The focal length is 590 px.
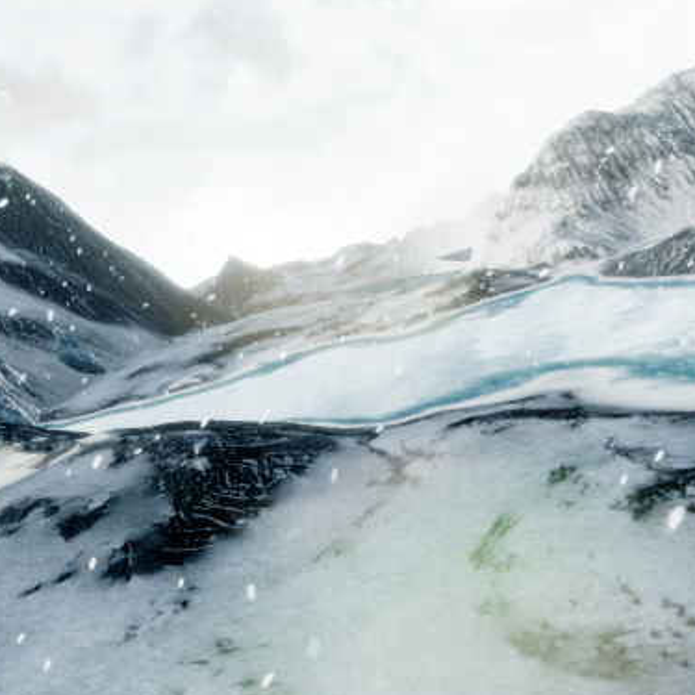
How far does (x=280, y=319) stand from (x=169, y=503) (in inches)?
835

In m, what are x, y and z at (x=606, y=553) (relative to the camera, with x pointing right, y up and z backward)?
(1.60, -1.27, -3.43)

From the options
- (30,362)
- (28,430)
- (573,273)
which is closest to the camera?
(28,430)

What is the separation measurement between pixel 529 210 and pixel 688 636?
22509 mm

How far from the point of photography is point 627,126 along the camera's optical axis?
24.8 meters

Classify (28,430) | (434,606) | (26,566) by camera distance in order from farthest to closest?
(28,430)
(26,566)
(434,606)

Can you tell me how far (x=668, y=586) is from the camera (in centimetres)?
295

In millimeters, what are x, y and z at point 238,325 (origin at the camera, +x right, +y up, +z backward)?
(-4900, 861, -27802)

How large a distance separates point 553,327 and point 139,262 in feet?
90.8

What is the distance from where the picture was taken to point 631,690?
2.48 m

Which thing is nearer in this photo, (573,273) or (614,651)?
(614,651)

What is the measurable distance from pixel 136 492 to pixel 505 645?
185 inches

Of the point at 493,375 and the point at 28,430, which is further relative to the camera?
the point at 28,430

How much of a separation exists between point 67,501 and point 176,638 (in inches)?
132

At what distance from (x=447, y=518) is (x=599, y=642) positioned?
198cm

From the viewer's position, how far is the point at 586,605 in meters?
3.08

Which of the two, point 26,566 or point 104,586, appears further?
point 26,566

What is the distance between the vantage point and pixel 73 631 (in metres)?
4.57

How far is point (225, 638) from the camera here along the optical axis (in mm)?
3973

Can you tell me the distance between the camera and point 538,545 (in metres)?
3.80

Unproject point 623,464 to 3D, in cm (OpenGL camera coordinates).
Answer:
(222, -95, -454)

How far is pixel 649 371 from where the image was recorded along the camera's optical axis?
7.86 metres

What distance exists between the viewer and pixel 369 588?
4.10 meters
